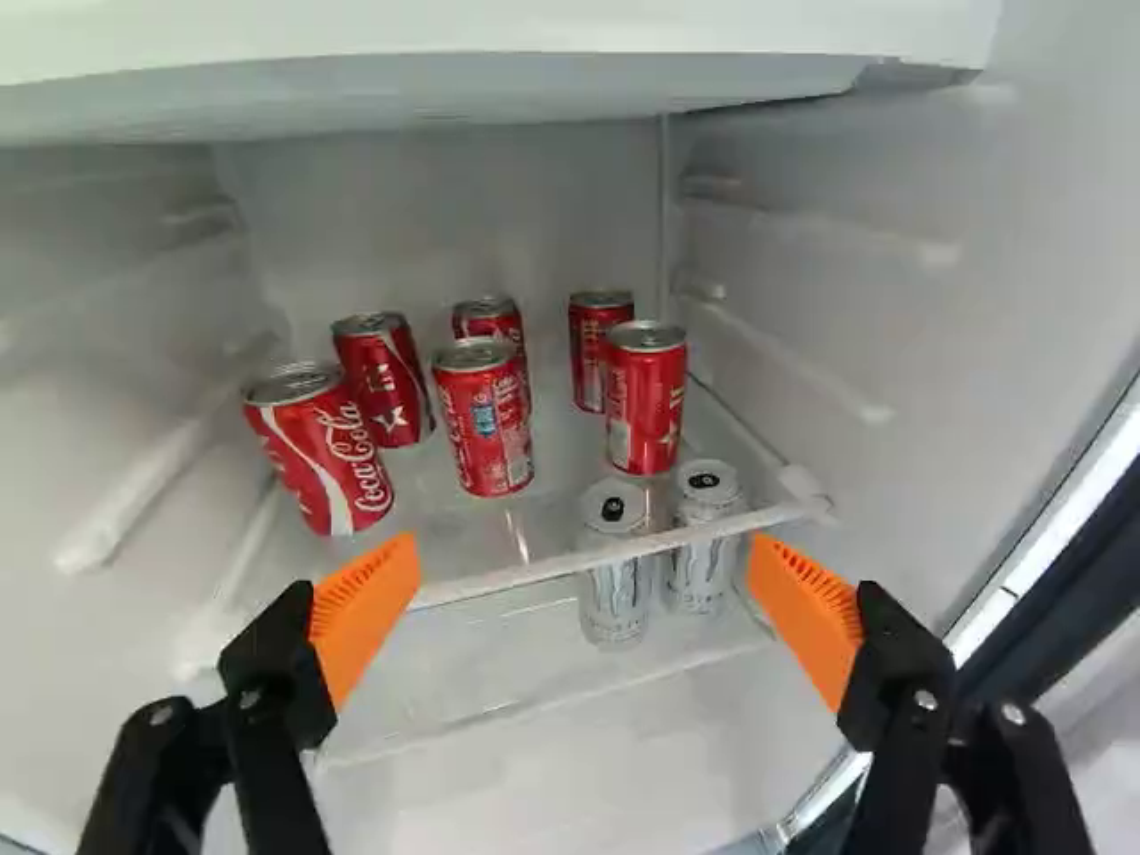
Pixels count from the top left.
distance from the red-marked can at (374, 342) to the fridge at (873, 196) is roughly 32.5 cm
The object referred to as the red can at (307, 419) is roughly 11.0 cm long.
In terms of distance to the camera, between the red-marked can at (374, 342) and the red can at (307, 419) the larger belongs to the red-marked can.
